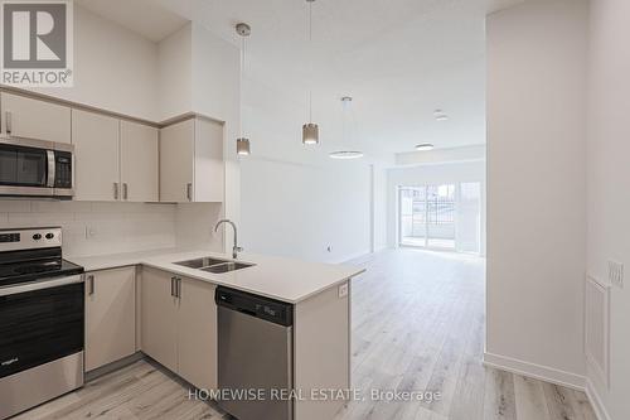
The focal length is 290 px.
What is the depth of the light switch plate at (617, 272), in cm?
170.5
